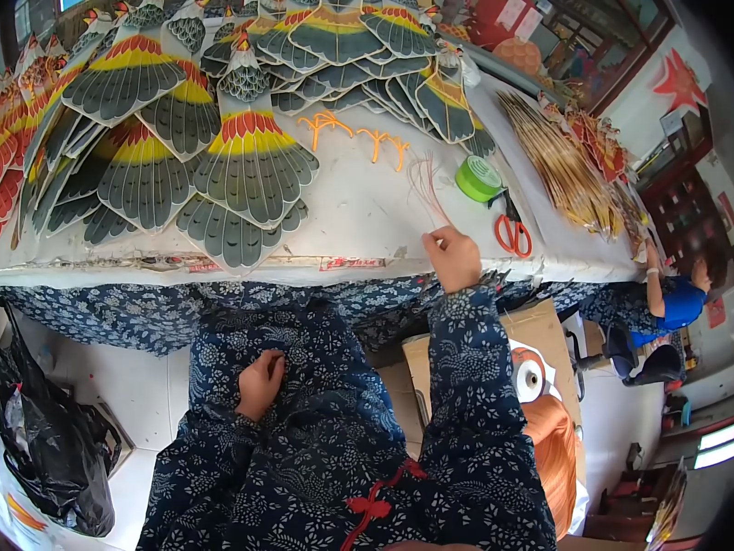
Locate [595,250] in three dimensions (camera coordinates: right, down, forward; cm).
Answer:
(83.8, -9.8, 78.6)

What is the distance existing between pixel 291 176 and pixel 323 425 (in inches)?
16.70

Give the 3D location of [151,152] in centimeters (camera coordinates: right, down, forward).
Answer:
(-34.5, -20.4, 33.0)

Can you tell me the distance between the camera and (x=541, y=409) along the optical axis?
615mm

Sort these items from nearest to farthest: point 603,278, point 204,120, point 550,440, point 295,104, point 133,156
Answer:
point 133,156 < point 204,120 < point 295,104 < point 550,440 < point 603,278

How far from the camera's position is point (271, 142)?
16.50 inches

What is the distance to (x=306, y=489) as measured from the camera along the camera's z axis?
0.28m

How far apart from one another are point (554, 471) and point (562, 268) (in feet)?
1.97

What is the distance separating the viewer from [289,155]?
0.43 metres

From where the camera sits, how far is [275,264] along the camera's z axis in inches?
15.85

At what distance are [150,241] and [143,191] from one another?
0.282 feet

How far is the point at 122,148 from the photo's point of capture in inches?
12.27

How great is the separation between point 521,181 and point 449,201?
1.149ft

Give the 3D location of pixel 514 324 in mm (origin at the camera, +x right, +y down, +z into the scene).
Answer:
(474, 152, 811)

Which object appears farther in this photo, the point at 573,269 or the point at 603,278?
the point at 603,278

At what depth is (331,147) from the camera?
538 mm

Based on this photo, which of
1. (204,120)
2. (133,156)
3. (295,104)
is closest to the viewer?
(133,156)

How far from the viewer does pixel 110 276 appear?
33.9 cm

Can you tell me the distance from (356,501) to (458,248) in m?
0.35

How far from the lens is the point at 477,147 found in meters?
0.69

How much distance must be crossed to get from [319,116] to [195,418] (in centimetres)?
66.1

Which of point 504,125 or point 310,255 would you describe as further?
point 504,125
